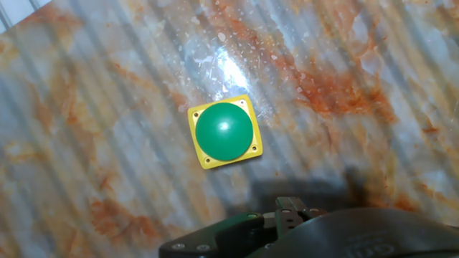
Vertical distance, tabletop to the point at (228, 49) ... 0.0 cm
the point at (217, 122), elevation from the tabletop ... 9.1 cm
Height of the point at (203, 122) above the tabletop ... 8.9 cm
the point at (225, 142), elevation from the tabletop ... 9.0 cm
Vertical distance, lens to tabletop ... 42.2 cm
